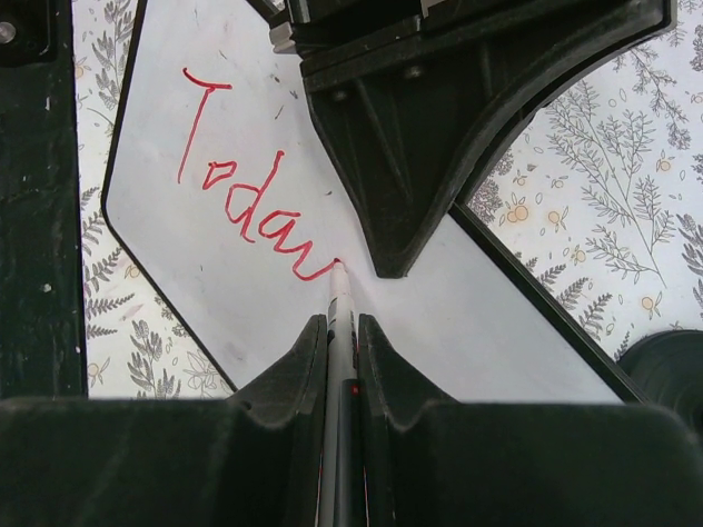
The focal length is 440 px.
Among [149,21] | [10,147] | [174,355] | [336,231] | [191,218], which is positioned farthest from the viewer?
[10,147]

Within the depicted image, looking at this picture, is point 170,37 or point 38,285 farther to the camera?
point 38,285

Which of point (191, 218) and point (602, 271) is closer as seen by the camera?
point (191, 218)

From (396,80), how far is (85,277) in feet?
0.921

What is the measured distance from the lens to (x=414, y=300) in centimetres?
17.6

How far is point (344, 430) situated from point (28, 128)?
1.254 feet

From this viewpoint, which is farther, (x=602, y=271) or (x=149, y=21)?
(x=602, y=271)

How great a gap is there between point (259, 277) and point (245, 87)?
0.302 ft

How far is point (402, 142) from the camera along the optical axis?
144 mm

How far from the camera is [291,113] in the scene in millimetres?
181

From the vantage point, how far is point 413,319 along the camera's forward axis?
179mm

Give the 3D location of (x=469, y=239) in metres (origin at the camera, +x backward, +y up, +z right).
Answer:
(-0.155, 0.008, 0.042)

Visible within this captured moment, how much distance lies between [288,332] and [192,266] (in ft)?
0.268

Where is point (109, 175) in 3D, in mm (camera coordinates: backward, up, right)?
(-285, 58, -159)

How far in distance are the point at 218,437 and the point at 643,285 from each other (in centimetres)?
35.4

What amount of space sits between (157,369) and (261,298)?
12.2cm

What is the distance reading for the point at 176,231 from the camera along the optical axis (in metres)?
0.264

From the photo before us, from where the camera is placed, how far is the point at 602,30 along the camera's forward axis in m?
0.094

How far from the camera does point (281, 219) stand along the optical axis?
0.670 ft

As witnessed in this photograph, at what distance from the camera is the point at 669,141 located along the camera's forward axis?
332 mm

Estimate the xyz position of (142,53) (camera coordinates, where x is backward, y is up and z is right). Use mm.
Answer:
(-223, 108, -107)

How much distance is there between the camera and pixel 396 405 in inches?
2.94

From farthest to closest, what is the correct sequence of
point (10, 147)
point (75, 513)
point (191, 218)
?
1. point (10, 147)
2. point (191, 218)
3. point (75, 513)
